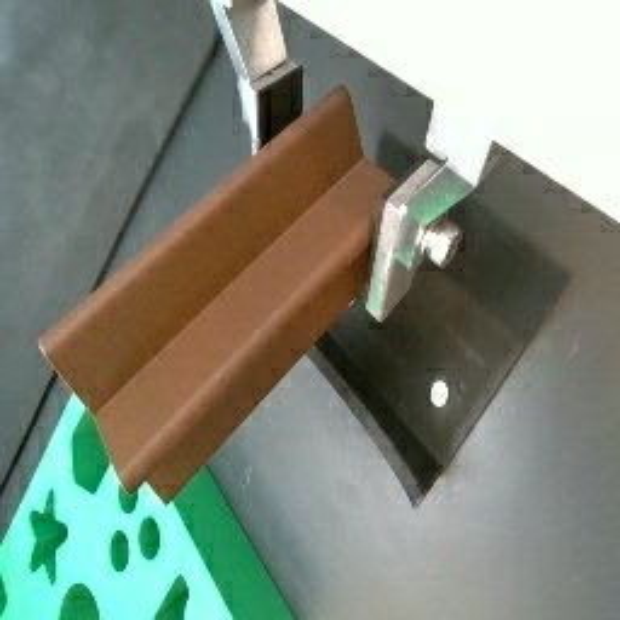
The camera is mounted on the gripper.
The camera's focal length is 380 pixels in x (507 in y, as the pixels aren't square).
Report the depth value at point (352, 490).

25.3 cm from the camera.

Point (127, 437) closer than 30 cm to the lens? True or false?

True.

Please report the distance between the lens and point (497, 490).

21.5 cm from the camera.

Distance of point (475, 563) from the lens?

I'd say 21.6 cm.

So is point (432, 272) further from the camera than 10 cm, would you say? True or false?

True.

